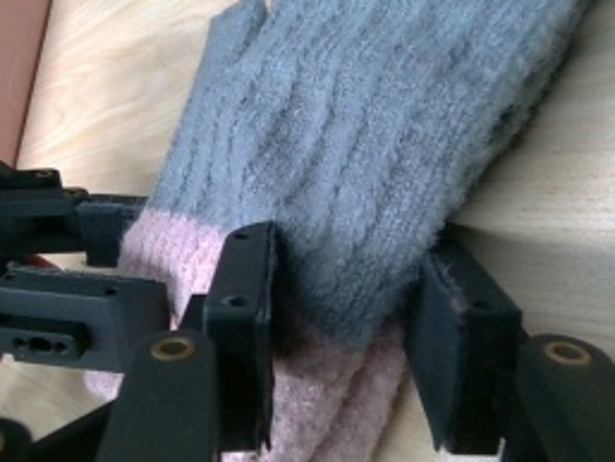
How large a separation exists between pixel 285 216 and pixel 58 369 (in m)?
0.20

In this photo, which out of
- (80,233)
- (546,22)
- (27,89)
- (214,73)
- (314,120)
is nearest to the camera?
(546,22)

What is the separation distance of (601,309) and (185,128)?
10.5 centimetres

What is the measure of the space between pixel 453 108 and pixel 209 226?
62 millimetres

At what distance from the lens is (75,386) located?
0.23 m

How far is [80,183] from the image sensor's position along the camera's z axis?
0.28 metres

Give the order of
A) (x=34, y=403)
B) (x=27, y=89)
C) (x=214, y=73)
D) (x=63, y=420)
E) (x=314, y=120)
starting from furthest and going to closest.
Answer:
(x=27, y=89) > (x=34, y=403) > (x=63, y=420) > (x=214, y=73) > (x=314, y=120)

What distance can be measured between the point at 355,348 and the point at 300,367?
1.1cm

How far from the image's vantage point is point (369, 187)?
89mm

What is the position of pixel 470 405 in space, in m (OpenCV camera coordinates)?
(0.022, 0.024, 0.072)

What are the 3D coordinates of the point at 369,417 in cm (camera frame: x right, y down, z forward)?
(1.1, 3.4, 9.5)

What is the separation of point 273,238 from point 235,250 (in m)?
0.01

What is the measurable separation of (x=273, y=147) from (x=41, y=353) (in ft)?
0.24

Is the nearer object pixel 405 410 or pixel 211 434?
pixel 211 434

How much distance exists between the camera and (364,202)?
0.292ft

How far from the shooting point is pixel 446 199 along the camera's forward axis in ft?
0.28

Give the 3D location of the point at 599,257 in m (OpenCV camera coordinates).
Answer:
(0.048, 0.004, 0.087)

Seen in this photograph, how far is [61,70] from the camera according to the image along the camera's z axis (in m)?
0.34

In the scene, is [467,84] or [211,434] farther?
[467,84]

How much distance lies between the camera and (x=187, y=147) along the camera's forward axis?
0.14 m

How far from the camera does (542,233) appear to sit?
0.311ft

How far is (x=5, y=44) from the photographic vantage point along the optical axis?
0.37m

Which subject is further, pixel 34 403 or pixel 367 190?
pixel 34 403
